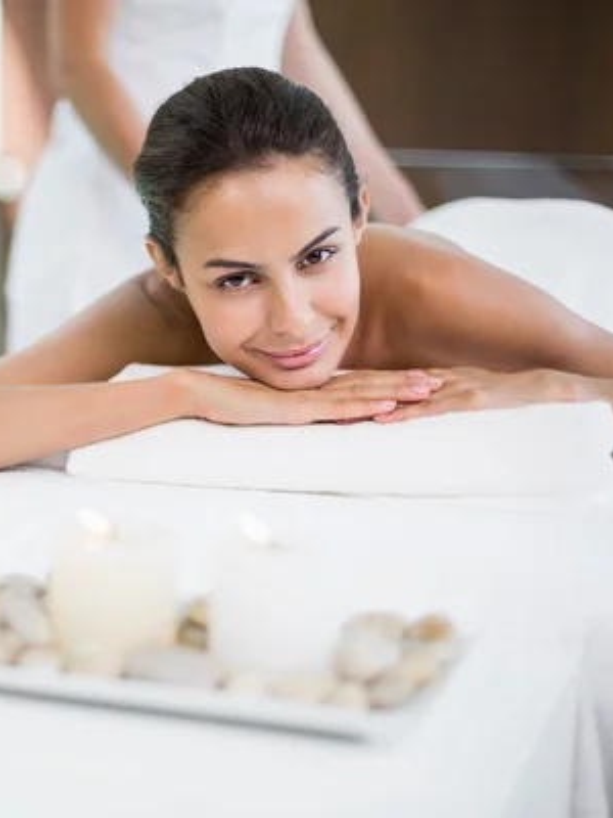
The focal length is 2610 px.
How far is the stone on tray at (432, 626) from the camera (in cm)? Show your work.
Endpoints: (406, 634), (452, 625)
Real size ≈ 2.5 cm
Size in the image = √((452 − 406)² + (634 − 625)²) = 47 px
Distance = focal length × real size / size in the image = 2610 × 2.5 / 47 = 138.8 cm
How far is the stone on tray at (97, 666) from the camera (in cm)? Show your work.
Endpoints: (64, 659), (123, 666)
Real size ≈ 3.1 cm
Size in the image = √((123 − 64)² + (666 − 659)²) = 59 px
Distance = focal length × real size / size in the image = 2610 × 3.1 / 59 = 137.1 cm
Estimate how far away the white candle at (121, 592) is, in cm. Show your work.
Endpoints: (96, 512), (96, 655)
Real size ≈ 7.7 cm
Size in the image = 655 − 512 = 143 px
Distance = focal length × real size / size in the image = 2610 × 7.7 / 143 = 140.5 cm
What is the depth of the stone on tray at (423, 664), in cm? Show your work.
Endpoints: (440, 641), (413, 685)
Real size ≈ 2.7 cm
Size in the image = √((440 − 413)² + (685 − 641)²) = 52 px
Distance = focal length × real size / size in the image = 2610 × 2.7 / 52 = 135.5 cm
